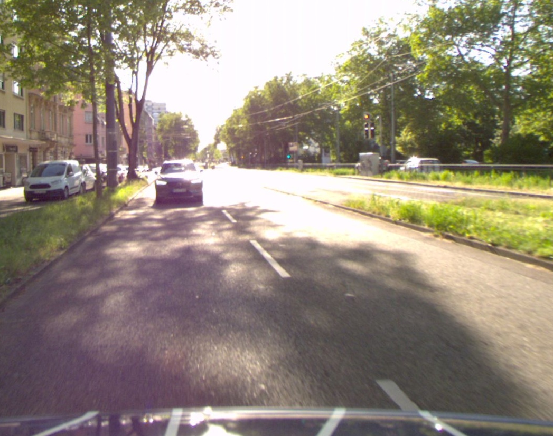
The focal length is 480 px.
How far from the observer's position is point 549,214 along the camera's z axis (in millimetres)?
12835

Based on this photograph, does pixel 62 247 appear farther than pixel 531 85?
No

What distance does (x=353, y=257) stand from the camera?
8.50m

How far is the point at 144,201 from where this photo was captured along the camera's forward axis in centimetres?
2006

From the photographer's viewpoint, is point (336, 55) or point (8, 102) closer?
point (8, 102)

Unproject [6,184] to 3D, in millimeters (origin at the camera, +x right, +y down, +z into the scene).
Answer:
(-19072, -2231, 30547)

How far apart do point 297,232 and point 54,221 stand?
565 cm

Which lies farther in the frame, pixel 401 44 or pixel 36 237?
pixel 401 44

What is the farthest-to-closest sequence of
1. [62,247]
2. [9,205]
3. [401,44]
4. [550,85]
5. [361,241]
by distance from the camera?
1. [401,44]
2. [550,85]
3. [9,205]
4. [361,241]
5. [62,247]

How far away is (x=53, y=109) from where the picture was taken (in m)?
41.5

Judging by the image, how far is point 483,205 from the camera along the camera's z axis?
1492 cm

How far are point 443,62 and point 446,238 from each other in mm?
33886

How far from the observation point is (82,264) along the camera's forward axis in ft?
25.9

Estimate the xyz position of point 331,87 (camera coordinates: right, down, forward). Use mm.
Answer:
(7183, -19381, 72458)

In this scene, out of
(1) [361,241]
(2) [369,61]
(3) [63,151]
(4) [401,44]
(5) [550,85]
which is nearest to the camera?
(1) [361,241]

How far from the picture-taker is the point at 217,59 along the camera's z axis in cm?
3266

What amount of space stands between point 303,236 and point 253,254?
2106 millimetres

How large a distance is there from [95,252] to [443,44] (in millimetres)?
39011

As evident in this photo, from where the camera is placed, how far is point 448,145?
46.7 metres

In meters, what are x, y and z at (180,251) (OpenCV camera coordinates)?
(-1.89, 0.64, 8.94)

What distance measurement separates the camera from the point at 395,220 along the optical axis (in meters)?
11.8

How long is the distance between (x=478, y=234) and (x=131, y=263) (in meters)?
5.88

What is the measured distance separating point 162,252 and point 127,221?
538 cm
